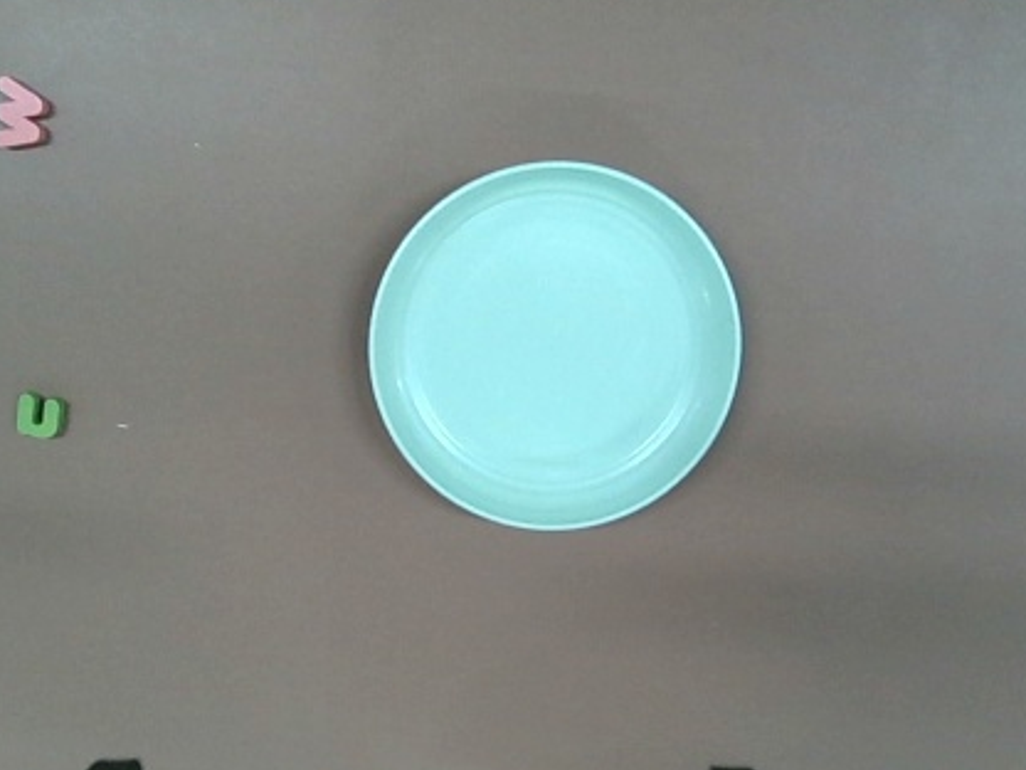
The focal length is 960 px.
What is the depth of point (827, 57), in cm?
49.5
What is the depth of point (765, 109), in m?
0.502
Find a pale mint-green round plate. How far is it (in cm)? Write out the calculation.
Pixel: (553, 324)
Endpoints: (371, 346), (741, 346)
Size in pixels = 741 - 371 = 370 px
Physical size ≈ 19.7 cm
Distance from the camera = focal length · physical size / size in pixels = 960 · 19.7 / 370 = 51.1 cm
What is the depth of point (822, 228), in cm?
51.6
